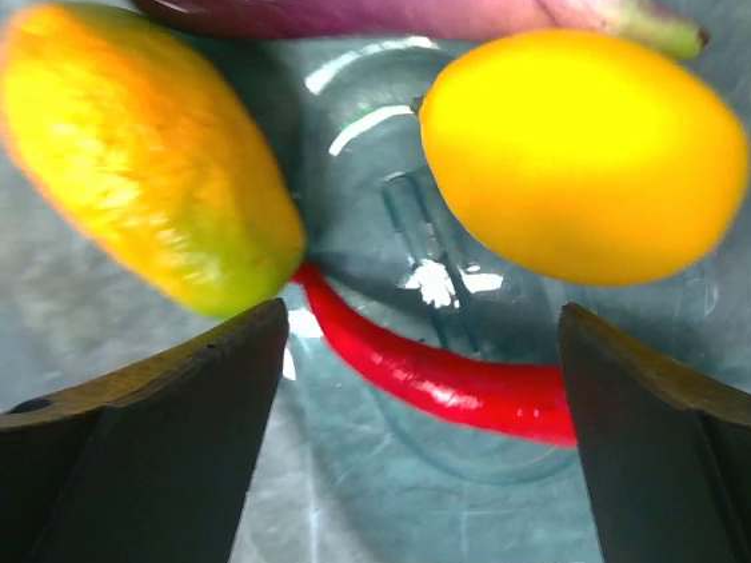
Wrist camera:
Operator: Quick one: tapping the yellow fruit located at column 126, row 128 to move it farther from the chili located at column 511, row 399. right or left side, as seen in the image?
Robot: right
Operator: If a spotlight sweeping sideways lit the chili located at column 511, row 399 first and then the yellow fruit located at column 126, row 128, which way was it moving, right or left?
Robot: left
